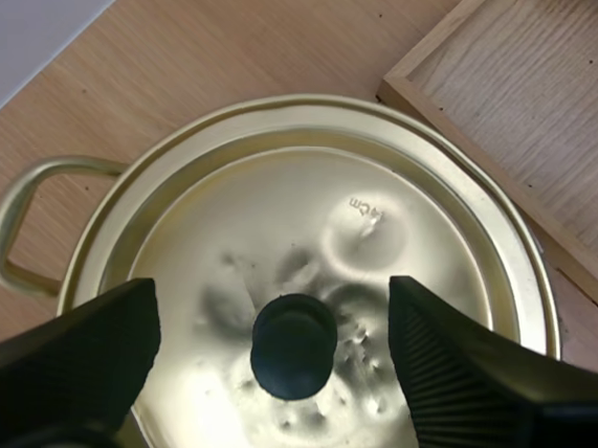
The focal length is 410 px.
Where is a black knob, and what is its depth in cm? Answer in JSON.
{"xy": [293, 332], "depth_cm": 11.2}
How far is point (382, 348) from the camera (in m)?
0.14
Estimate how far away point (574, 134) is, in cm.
20.7
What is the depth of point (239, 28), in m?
0.23
